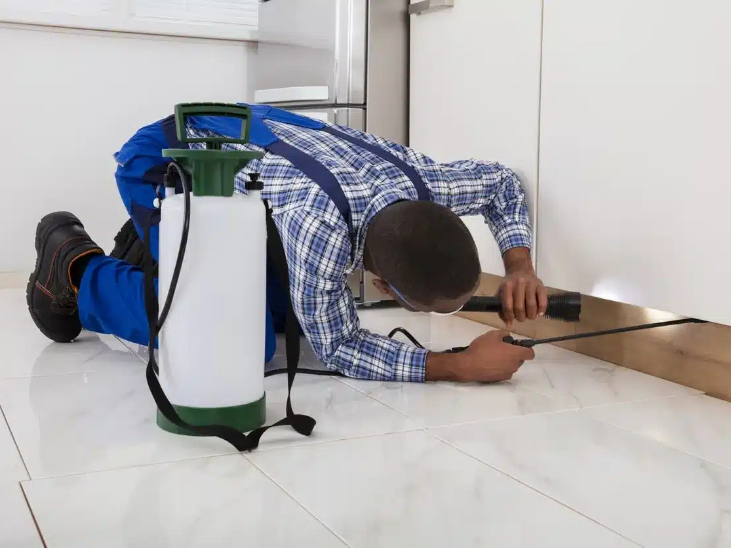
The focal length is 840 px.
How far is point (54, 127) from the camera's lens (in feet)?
8.93

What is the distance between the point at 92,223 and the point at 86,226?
26 millimetres

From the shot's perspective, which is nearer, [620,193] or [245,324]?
[245,324]

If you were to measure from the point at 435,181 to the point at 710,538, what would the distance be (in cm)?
96

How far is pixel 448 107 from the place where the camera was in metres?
2.10

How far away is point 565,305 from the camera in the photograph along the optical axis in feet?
5.18

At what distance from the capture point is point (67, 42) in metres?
2.72

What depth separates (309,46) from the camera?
2.47m

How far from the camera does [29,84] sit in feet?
8.78

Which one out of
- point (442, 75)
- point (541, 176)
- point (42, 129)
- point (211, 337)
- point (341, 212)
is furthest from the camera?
point (42, 129)

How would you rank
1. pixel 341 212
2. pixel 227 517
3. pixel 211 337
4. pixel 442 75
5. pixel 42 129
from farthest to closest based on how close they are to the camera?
pixel 42 129, pixel 442 75, pixel 341 212, pixel 211 337, pixel 227 517

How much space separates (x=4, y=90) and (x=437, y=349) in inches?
66.3

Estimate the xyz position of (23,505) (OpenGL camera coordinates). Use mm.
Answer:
(-384, -260, -948)

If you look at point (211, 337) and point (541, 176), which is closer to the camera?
point (211, 337)

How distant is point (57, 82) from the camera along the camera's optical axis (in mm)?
2715

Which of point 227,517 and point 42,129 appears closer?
point 227,517

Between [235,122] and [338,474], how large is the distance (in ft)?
2.86

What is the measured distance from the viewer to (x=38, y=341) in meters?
1.89

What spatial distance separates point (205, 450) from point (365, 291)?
4.27 feet

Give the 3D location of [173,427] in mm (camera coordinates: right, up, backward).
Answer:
(-278, -223, -1217)

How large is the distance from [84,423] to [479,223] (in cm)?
108

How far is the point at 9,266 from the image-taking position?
8.89 ft

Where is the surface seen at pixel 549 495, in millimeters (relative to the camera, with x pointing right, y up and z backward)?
(222, -267, -1003)
